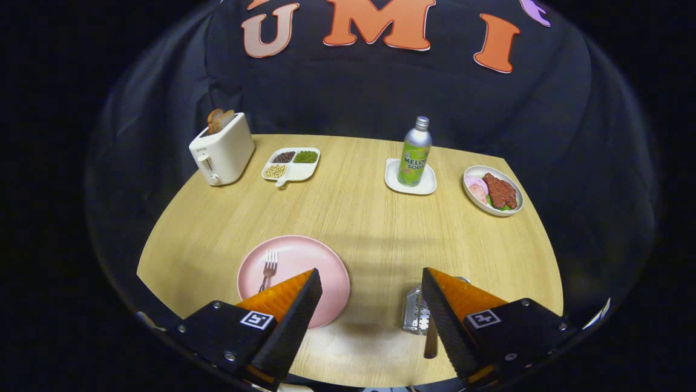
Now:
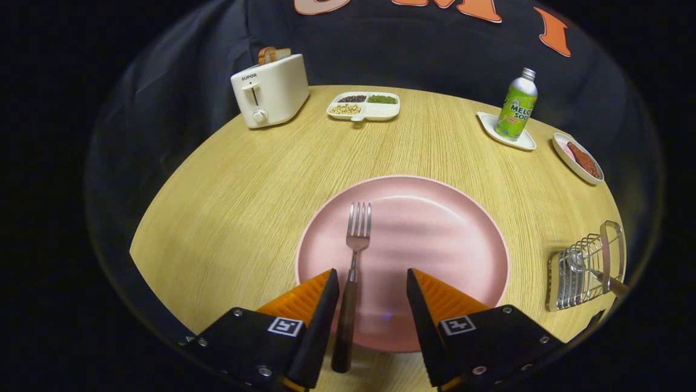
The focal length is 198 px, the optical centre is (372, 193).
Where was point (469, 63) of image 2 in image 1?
[394, 104]
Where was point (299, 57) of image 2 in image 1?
[241, 117]
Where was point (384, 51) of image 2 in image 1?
[318, 98]
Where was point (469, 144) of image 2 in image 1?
[364, 197]
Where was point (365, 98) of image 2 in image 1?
[294, 156]
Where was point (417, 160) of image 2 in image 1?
[315, 217]
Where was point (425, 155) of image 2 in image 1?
[322, 212]
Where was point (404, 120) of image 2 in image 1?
[318, 178]
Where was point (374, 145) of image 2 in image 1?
[289, 206]
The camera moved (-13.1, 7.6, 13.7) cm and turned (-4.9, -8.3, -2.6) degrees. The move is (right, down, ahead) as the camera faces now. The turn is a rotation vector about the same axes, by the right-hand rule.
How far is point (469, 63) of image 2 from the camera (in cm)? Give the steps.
In image 1: (394, 104)
Lens distortion: too large to triangulate
Depth by eye ≈ 44.4 cm
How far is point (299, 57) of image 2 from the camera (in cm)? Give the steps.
In image 1: (241, 117)
Lens distortion: too large to triangulate
Depth by eye ≈ 32.4 cm
